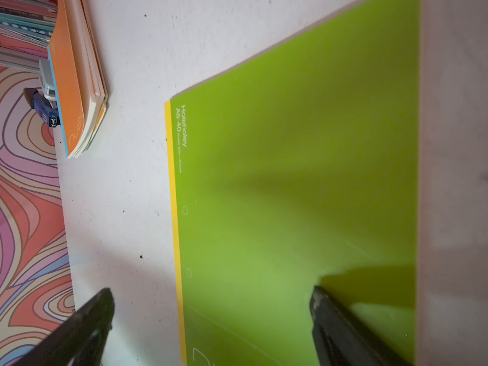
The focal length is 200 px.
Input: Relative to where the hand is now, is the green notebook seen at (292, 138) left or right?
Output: Right
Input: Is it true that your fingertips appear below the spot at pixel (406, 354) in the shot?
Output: No
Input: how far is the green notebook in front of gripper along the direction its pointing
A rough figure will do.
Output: Around 4 cm
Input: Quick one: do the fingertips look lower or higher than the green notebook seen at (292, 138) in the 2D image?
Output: Lower
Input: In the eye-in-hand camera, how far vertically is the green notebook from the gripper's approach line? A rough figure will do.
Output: 6 cm up
